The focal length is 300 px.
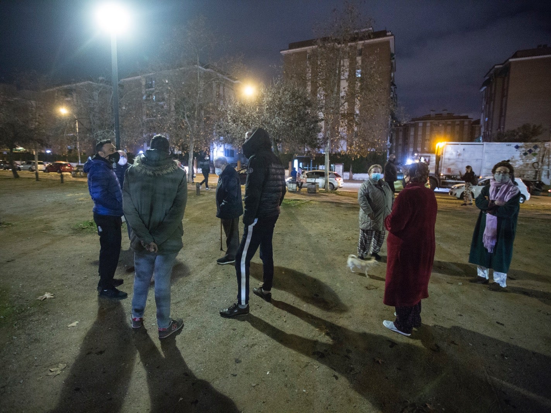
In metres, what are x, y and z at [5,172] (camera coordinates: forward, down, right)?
(30.54, -3.45, -27.73)

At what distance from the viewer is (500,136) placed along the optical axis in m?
38.9

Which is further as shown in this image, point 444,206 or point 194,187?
point 194,187

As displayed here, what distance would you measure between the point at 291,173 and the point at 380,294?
15.4 metres

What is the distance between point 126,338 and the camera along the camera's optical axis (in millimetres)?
3155

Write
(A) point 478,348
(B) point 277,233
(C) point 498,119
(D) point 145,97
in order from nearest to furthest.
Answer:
1. (A) point 478,348
2. (B) point 277,233
3. (D) point 145,97
4. (C) point 498,119

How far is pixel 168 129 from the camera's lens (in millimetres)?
23868

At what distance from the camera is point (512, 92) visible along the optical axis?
47.0 m

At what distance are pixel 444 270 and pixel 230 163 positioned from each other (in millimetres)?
4229

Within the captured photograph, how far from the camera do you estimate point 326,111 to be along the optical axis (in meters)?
17.5

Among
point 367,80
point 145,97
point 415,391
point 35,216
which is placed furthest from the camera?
point 145,97

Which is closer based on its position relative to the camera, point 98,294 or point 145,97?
point 98,294

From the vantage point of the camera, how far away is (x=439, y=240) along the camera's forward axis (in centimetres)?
719

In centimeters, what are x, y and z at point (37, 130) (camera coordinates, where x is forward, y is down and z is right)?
(2370, -603, -1894)

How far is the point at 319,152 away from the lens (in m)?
33.0

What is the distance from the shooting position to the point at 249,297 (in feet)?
13.2

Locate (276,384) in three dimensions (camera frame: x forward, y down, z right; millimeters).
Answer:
(2567, 1525, 9)

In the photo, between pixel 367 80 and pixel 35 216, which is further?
pixel 367 80

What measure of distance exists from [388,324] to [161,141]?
3.18 metres

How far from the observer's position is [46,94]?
26812 millimetres

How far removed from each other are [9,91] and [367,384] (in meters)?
31.4

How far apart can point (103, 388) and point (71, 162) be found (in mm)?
54580

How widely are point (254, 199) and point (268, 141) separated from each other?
73 cm
